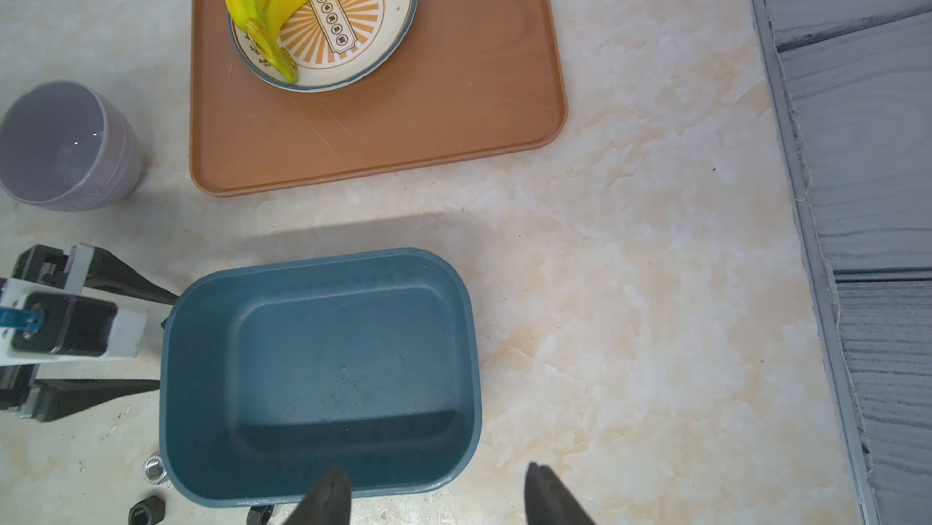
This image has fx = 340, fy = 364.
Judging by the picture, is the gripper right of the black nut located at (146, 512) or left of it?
right
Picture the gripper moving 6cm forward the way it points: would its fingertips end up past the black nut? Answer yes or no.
no
